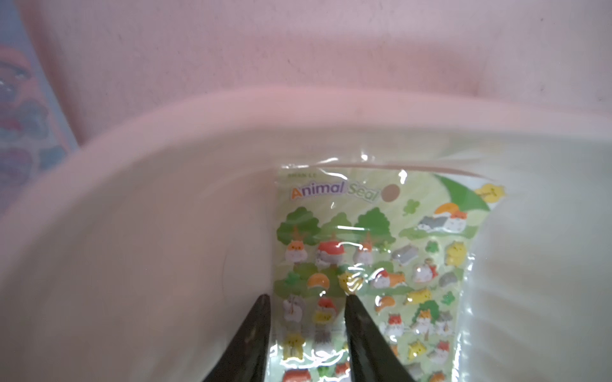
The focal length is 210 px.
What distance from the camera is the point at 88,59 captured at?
79mm

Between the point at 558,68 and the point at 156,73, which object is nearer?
the point at 156,73

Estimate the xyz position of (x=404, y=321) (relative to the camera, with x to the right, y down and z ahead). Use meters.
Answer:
(0.050, 0.063, 0.108)

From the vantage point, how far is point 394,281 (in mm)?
104

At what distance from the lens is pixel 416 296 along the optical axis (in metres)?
0.107

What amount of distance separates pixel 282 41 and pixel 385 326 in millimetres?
133

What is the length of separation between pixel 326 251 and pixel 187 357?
75mm

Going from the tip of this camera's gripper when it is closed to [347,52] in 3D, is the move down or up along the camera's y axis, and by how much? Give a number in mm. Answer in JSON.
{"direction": "up", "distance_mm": 106}

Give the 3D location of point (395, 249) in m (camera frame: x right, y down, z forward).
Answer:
(0.043, 0.027, 0.102)

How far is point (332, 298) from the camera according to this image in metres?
0.101

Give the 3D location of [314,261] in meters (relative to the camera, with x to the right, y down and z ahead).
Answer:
(0.004, 0.031, 0.098)

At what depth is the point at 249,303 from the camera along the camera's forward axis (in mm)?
98

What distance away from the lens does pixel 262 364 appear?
0.081 metres

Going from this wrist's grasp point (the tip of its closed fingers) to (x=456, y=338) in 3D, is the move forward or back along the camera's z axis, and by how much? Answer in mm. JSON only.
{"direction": "forward", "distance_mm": 20}

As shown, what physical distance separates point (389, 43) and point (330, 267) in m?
0.099

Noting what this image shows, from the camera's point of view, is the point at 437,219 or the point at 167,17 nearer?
the point at 167,17

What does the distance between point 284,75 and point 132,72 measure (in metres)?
0.058

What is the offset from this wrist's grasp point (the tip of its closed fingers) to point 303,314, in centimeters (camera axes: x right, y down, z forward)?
(-0.1, 0.5, 0.4)

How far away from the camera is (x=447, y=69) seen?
0.334ft

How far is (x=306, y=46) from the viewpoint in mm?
91

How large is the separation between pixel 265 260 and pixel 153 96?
7.7 centimetres

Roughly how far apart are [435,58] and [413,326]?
0.124 metres

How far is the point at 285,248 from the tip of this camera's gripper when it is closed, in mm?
27

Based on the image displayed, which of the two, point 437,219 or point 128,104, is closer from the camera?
point 128,104

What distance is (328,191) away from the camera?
94mm
